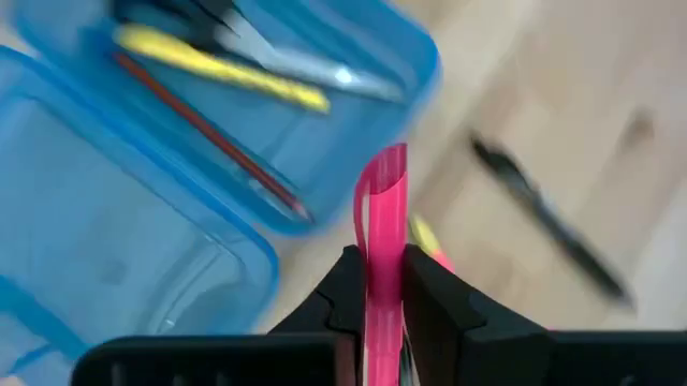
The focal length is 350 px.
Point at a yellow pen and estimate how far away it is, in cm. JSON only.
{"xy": [220, 67], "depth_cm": 20.4}
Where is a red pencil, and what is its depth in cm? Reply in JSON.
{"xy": [209, 133], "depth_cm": 21.2}
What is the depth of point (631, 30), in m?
0.23
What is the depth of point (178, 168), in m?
0.20
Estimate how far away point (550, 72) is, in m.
0.22
